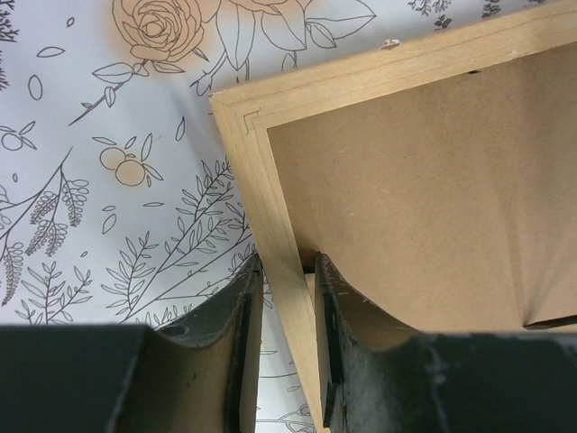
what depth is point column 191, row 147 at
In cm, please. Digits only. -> 12.8
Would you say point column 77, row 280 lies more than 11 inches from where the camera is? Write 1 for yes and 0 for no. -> 0
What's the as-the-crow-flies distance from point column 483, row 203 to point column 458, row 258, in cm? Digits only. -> 2.9
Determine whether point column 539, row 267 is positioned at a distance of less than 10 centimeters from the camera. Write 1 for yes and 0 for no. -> 0
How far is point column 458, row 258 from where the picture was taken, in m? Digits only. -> 0.170
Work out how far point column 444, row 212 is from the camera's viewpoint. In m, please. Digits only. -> 0.158
